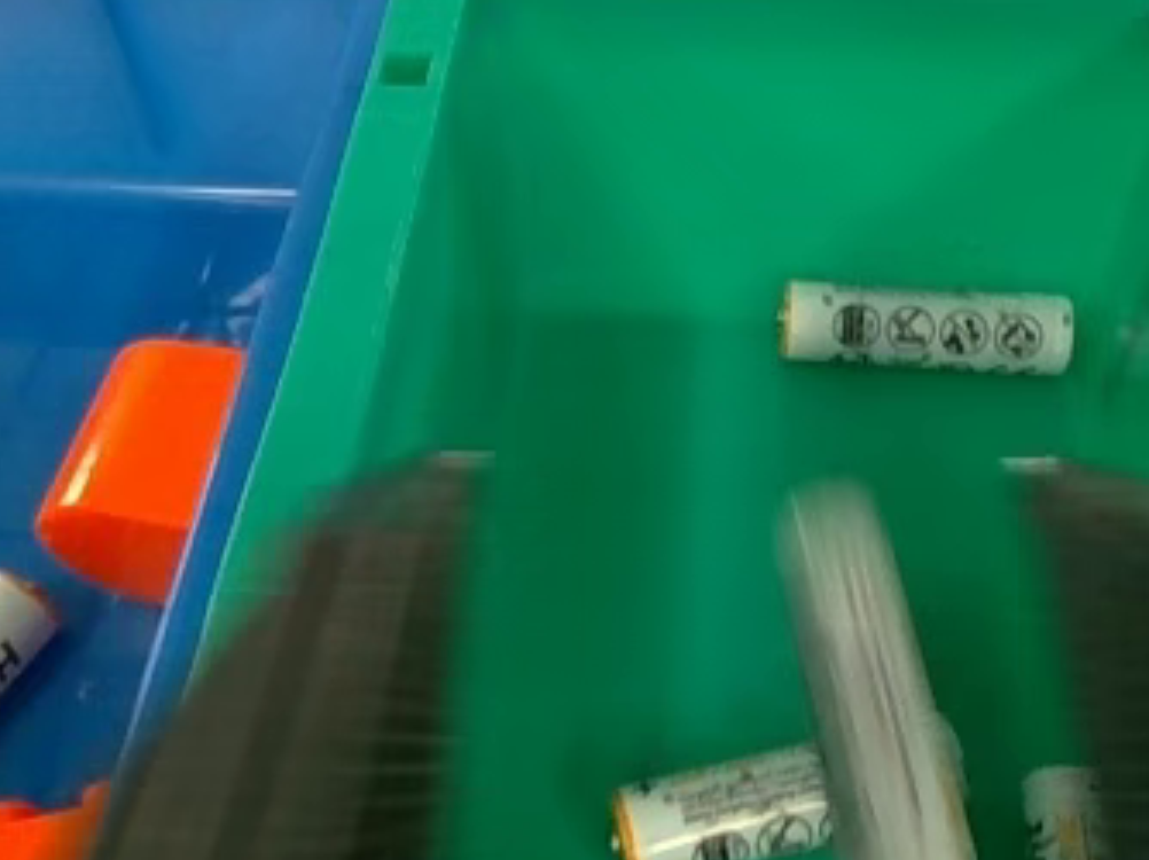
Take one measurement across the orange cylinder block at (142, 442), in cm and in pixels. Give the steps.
Actual size ~ 4.3 cm
Opposite edges: (93, 580), (180, 341)
Size in the image = sqrt((180 - 93)**2 + (580 - 341)**2) = 254 px
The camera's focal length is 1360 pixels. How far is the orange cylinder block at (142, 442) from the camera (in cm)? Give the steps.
Distance from the camera = focal length * actual size / size in the image = 1360 * 4.3 / 254 = 23.0 cm
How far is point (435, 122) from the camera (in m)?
0.193
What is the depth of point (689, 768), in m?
0.207
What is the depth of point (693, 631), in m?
0.223
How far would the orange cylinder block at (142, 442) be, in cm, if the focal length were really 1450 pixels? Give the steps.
Distance from the camera = focal length * actual size / size in the image = 1450 * 4.3 / 254 = 24.5 cm
